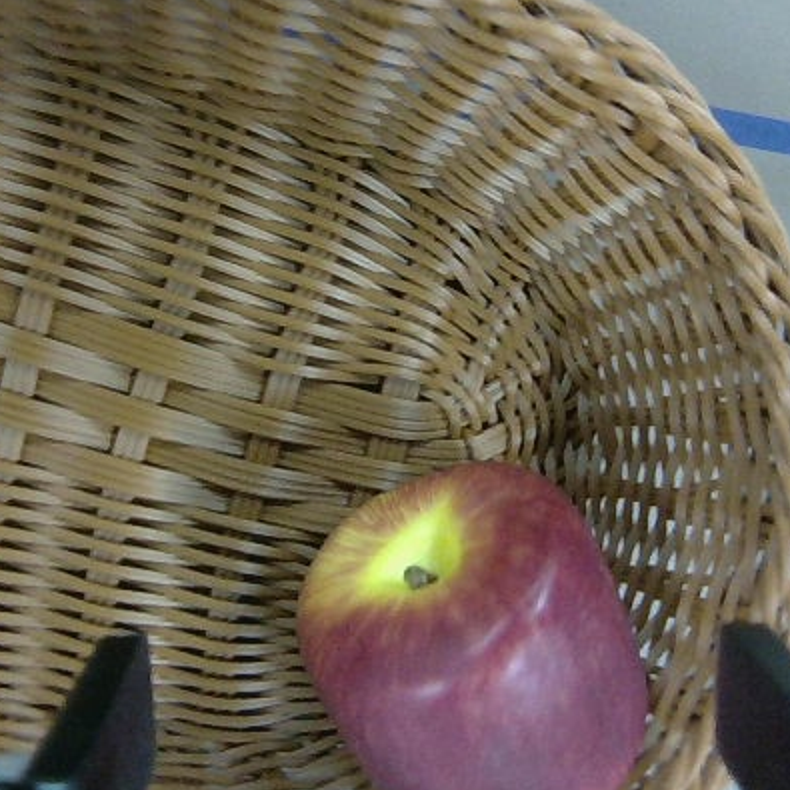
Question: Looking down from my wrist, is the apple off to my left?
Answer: No

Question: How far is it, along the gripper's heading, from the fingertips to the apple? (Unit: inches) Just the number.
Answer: 1.8

